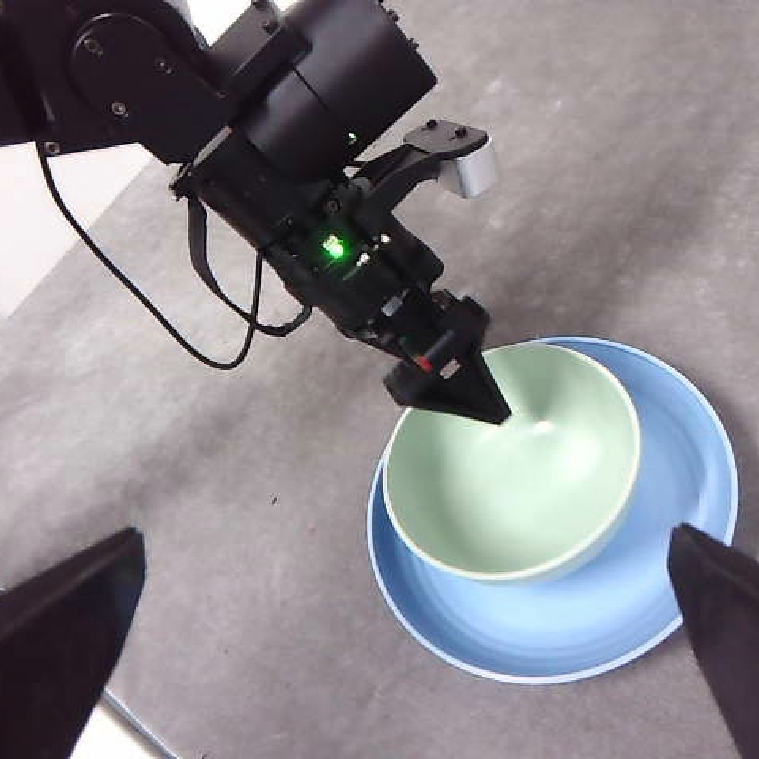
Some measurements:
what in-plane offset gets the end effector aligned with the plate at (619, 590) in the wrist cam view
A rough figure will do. Right by 11 cm, then down by 16 cm
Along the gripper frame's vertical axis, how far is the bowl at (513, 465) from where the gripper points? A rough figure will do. Down by 13 cm
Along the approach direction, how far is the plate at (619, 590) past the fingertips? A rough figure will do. 19 cm
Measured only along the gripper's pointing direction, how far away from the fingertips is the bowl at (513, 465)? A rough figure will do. 27 cm
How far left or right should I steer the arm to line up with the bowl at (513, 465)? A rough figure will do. Right by 6 cm
